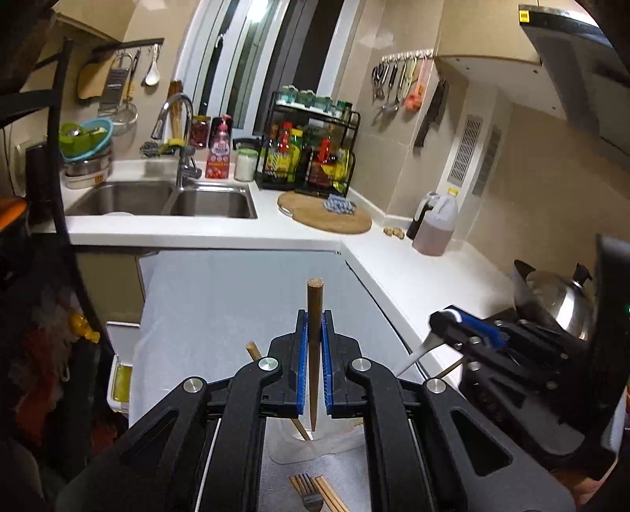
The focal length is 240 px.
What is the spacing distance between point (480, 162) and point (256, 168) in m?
0.917

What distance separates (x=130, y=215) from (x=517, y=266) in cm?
101.1

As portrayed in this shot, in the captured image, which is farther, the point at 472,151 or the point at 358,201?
the point at 358,201

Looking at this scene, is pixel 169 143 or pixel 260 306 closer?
pixel 260 306

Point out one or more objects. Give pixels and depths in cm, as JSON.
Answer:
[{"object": "upright chopstick", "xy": [314, 335], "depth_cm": 11.4}]

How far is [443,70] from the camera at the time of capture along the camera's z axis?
57.5 centimetres

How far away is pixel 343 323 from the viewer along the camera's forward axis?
475 millimetres

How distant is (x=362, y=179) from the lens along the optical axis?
984 millimetres

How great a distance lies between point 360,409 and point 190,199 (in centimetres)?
94.3

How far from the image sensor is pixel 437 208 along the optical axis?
28.58 inches

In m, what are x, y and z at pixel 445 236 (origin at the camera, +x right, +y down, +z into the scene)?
(0.447, -0.067, 0.746)

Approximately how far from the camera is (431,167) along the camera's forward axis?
2.598ft

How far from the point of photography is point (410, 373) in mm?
390

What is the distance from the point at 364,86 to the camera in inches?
36.64

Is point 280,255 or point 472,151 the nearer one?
point 280,255

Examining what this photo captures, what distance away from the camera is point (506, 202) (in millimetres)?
692

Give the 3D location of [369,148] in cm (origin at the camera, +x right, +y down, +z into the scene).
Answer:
(22.8, -45.2, 92.9)

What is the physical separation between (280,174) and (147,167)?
622 millimetres
